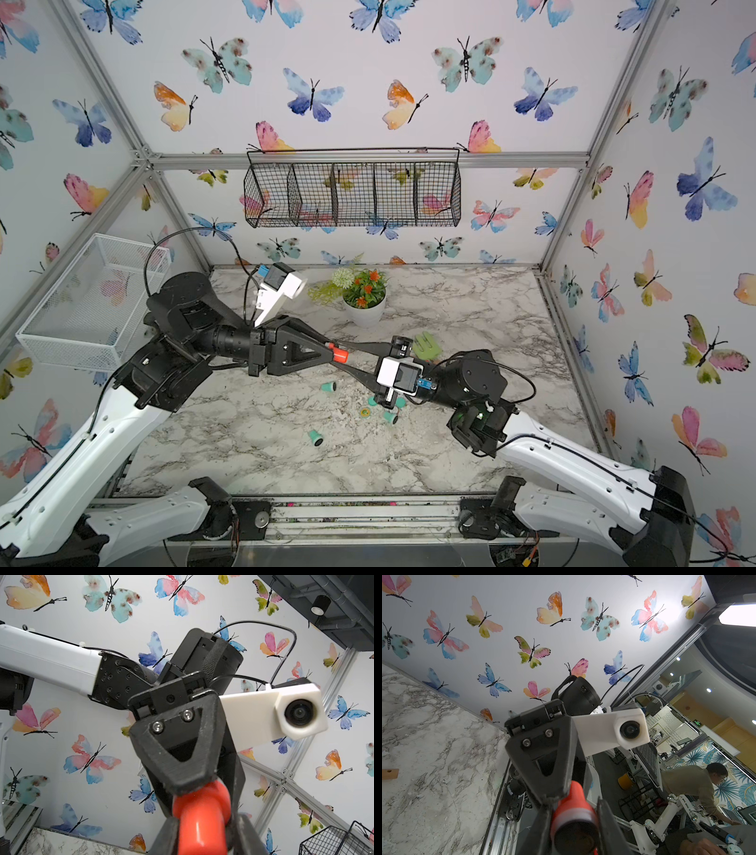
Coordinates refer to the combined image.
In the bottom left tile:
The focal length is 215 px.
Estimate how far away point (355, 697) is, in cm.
76.1
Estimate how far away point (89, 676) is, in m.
0.254
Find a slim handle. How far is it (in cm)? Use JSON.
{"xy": [201, 845], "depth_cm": 7.1}
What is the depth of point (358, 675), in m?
0.787
